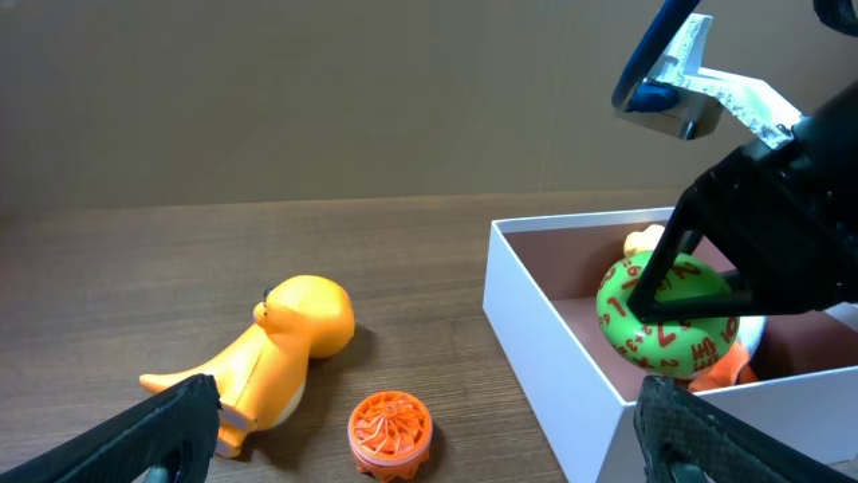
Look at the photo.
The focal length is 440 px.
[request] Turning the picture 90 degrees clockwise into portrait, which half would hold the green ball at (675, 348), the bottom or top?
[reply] bottom
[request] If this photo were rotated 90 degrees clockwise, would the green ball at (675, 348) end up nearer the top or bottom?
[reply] bottom
